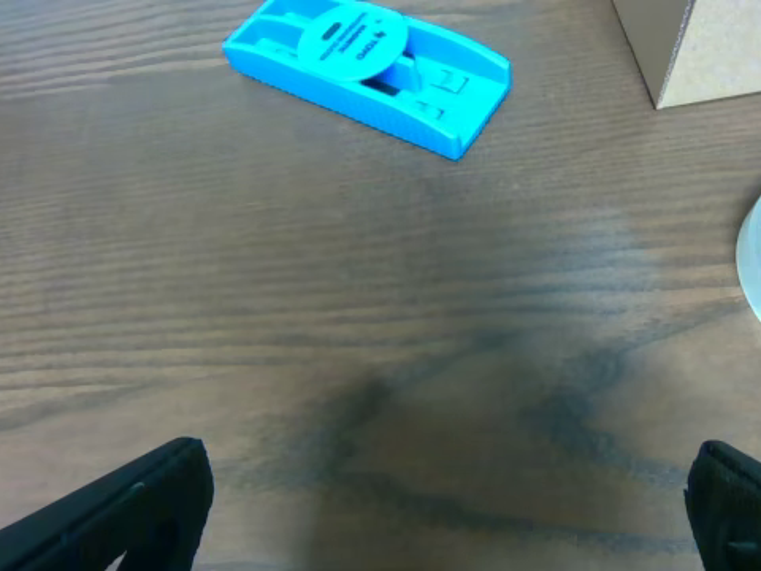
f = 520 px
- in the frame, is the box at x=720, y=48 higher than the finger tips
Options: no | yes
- yes
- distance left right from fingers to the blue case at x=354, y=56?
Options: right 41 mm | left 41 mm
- left 41 mm
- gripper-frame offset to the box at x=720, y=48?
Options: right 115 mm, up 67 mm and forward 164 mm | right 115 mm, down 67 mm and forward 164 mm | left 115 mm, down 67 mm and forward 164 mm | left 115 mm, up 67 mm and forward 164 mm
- right 115 mm, up 67 mm and forward 164 mm
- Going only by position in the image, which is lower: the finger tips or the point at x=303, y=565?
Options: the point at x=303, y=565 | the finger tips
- the point at x=303, y=565
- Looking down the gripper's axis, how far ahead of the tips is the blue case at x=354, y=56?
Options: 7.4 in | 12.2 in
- 7.4 in
